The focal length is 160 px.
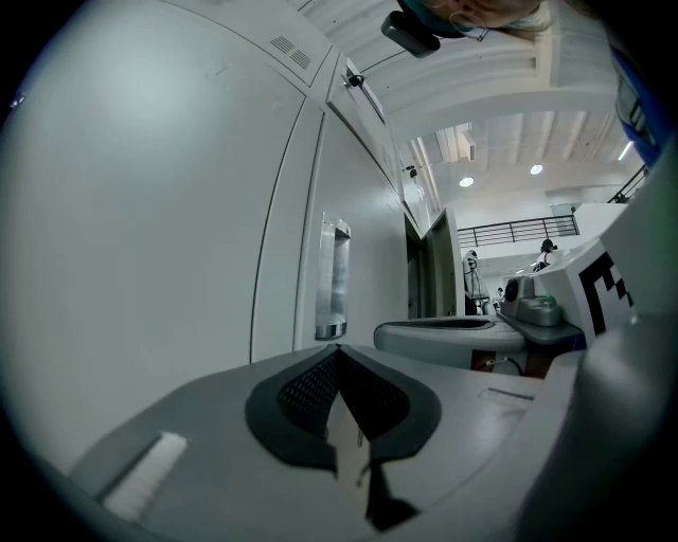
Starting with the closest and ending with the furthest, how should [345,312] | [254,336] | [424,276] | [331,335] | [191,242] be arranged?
[191,242]
[254,336]
[331,335]
[345,312]
[424,276]

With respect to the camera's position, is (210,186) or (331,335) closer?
(210,186)

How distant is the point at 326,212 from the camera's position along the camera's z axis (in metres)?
0.145

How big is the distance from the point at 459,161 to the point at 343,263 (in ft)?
20.500

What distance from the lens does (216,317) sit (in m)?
0.070

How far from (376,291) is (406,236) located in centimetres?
37.3

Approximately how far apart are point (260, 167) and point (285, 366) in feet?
0.408

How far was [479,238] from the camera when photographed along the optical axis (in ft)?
12.543

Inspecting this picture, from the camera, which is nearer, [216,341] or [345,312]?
[216,341]

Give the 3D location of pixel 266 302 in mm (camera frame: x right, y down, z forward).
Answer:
(-45, 21, 94)

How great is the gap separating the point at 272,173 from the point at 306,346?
0.431ft

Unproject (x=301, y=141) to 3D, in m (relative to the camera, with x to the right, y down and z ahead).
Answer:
(-0.035, -0.119, 0.124)

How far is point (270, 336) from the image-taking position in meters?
0.093

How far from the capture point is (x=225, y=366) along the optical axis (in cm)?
6.9

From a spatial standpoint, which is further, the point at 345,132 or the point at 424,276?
the point at 424,276

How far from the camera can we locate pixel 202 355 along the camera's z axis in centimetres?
6.1

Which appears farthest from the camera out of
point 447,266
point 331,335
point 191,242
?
point 447,266

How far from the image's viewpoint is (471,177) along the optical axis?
4.058m

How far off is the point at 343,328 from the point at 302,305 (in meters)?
0.053

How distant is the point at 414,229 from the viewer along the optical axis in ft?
1.533

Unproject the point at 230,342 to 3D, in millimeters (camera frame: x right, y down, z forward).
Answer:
(-60, 41, 74)

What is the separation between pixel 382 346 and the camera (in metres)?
0.109
